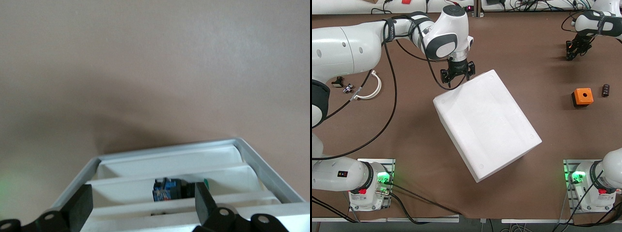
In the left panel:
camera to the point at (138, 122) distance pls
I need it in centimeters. 35.2 cm
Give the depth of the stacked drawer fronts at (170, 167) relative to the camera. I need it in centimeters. 33.5 cm
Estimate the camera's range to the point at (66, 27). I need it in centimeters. 31.3 cm
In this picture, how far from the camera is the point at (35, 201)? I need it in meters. 0.432 m
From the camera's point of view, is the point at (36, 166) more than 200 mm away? yes
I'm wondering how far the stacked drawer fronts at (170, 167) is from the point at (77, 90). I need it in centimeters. 22.0 cm
